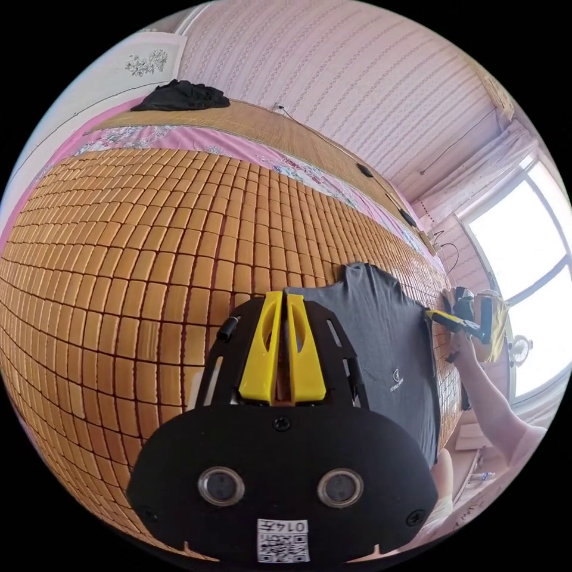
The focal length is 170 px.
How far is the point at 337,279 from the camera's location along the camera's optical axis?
0.385m

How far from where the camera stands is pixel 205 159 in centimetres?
34.9

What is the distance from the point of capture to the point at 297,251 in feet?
1.176

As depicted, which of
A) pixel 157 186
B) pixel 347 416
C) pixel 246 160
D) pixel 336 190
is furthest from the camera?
pixel 336 190

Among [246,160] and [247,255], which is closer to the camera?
[247,255]

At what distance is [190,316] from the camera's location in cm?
20.7

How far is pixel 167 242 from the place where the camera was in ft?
0.746

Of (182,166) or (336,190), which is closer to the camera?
(182,166)

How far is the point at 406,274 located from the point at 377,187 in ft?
3.078

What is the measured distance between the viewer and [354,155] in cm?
140.2

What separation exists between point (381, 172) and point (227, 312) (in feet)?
8.530

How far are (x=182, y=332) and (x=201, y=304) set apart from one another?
49 mm

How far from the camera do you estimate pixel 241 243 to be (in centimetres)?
29.4

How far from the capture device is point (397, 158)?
149.9cm

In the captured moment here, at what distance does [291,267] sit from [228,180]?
0.278m

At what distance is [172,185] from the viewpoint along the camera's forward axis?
10.77 inches

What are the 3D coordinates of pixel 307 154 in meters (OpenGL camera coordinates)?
(0.098, 0.734, -0.715)

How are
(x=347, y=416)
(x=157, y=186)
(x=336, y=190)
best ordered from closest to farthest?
(x=347, y=416)
(x=157, y=186)
(x=336, y=190)

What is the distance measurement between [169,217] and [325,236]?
14.71 inches

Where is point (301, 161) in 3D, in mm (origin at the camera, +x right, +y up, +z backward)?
(59, 594, -628)

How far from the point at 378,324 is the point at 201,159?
0.661 metres

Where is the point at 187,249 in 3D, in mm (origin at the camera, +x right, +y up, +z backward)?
(-166, 69, -240)

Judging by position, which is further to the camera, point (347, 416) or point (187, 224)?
point (187, 224)
